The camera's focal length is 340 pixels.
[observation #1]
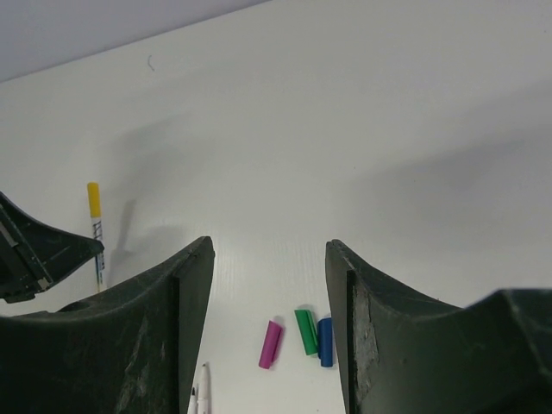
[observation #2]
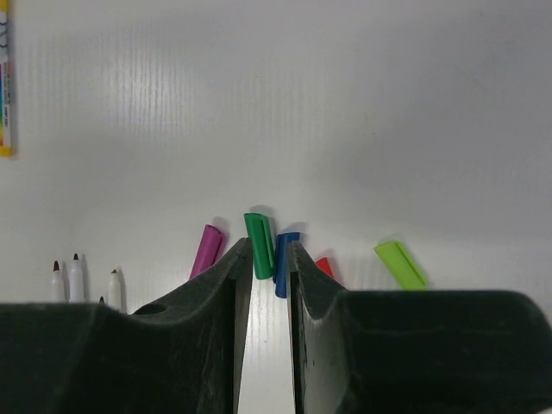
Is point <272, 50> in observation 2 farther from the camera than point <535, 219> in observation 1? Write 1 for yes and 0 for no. 0
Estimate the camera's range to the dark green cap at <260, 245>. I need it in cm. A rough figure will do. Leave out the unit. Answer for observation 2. 21
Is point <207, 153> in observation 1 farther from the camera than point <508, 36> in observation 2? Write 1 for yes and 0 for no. 1
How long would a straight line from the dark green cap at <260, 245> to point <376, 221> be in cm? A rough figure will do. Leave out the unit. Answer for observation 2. 7
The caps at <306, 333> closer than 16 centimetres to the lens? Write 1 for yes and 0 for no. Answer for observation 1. 0
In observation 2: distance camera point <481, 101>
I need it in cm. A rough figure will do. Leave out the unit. 19
